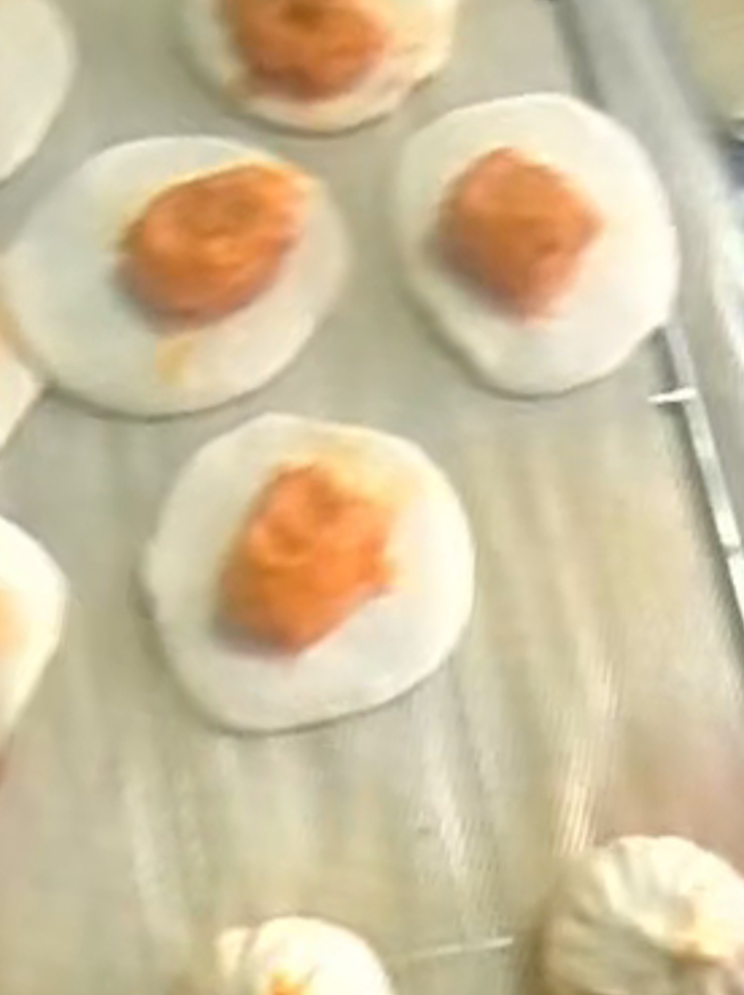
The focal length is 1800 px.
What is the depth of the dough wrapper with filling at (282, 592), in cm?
50.2
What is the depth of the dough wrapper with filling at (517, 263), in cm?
53.6
